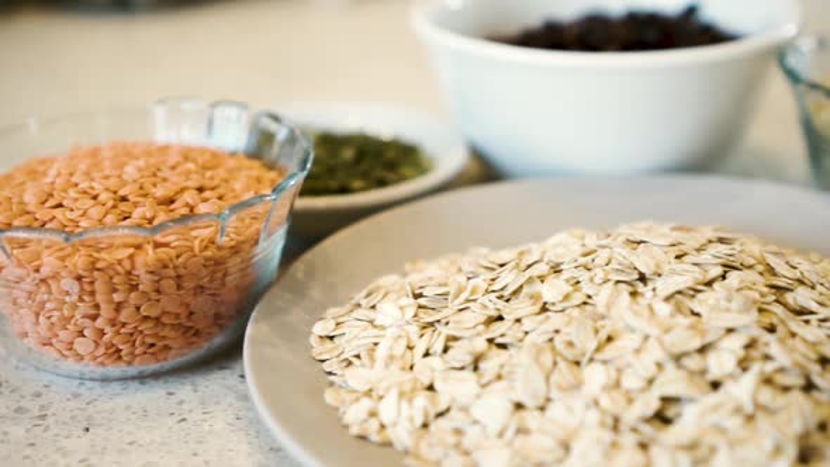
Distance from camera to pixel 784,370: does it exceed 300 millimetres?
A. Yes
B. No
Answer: A. Yes
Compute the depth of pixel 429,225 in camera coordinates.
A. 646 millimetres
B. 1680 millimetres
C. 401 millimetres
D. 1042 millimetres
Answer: A. 646 millimetres
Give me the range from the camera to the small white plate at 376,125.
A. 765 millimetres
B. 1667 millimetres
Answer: A. 765 millimetres
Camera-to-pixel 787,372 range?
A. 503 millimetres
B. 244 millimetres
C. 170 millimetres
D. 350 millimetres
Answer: A. 503 millimetres
